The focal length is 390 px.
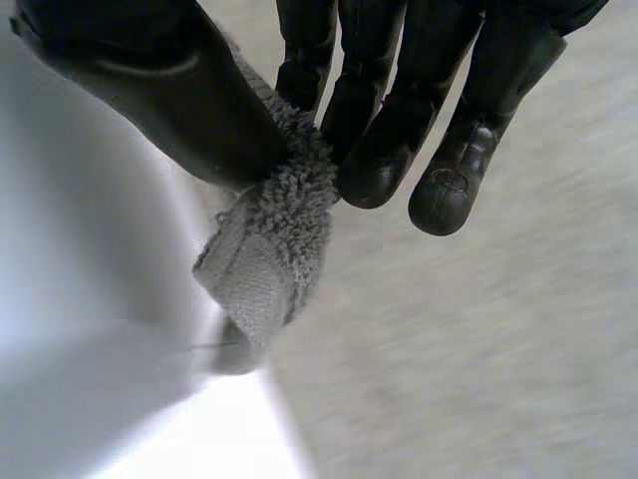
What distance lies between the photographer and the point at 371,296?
23.02 inches

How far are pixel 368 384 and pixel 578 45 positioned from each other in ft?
1.823

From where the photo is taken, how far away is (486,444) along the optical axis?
20.70 inches

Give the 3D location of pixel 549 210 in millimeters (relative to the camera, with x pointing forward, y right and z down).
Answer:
(525, 315, -35)

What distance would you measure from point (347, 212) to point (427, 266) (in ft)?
0.471

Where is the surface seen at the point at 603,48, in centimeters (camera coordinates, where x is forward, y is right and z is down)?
(52.0, 38.5, -25.1)

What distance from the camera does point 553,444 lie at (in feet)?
1.652

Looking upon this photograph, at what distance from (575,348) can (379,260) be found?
278mm

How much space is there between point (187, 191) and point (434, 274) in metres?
0.419

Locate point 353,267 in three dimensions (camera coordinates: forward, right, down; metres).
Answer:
(0.595, 0.057, 0.048)

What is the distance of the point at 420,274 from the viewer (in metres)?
0.567

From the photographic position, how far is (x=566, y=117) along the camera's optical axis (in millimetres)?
527

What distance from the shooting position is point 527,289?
525 mm

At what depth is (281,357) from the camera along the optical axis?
2.027 feet

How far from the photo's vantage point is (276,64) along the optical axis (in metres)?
0.661

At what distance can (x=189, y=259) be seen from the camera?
22.69 inches

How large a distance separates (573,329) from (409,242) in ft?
0.782

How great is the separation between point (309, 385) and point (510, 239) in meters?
0.362
